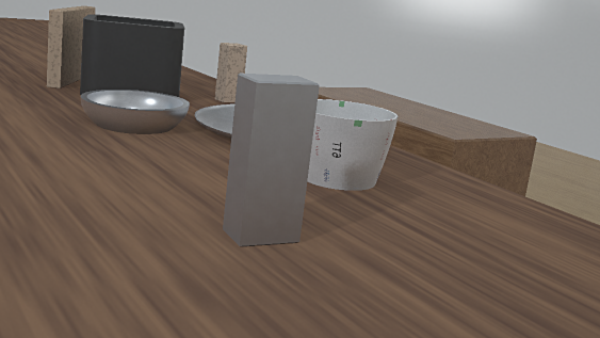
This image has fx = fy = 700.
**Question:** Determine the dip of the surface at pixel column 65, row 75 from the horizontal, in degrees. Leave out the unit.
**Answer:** 90

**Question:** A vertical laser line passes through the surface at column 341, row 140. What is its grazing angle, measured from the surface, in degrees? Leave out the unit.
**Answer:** 8

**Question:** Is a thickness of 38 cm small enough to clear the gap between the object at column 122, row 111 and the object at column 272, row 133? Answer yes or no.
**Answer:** no

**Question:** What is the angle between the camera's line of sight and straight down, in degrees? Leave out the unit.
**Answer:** 75

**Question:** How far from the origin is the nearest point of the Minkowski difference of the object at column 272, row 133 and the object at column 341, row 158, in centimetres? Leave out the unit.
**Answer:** 8

